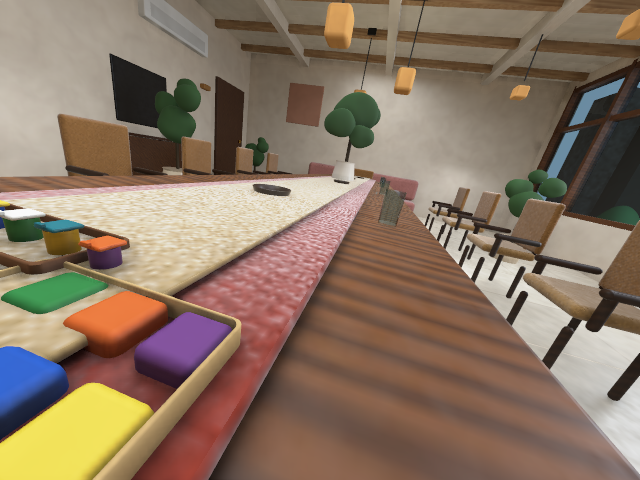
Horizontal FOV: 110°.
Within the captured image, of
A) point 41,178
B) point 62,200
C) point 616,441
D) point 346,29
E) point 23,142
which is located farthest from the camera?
point 23,142

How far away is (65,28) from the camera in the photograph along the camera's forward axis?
9.367 feet

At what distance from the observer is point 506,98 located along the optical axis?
206.33 inches

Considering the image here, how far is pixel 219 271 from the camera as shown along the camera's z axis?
0.968 ft

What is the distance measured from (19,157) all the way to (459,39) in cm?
677.2

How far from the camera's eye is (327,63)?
19.468 ft

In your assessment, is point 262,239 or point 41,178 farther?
point 41,178

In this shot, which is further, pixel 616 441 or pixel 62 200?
pixel 616 441

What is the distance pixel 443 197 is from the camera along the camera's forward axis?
612.5 cm

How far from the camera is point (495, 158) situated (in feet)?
18.386

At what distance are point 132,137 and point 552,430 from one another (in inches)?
197.97

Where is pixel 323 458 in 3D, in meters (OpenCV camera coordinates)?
(0.002, 0.142, 0.147)

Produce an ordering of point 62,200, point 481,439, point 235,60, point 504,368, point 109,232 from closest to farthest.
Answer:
point 481,439 → point 504,368 → point 109,232 → point 62,200 → point 235,60

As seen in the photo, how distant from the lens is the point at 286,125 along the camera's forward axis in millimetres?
6621

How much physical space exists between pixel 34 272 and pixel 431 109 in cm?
705.6

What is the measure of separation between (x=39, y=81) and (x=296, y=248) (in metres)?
4.541

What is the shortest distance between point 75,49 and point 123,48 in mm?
690

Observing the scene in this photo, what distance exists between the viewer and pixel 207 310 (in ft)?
0.637

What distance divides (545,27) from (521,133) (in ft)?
8.784

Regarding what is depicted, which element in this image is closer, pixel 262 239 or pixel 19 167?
pixel 262 239

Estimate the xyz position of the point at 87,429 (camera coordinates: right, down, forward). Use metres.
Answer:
(-0.109, 0.089, 0.106)

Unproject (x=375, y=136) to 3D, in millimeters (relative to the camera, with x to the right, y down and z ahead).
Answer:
(1504, -2805, 6126)

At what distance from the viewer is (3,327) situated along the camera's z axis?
15.4 centimetres
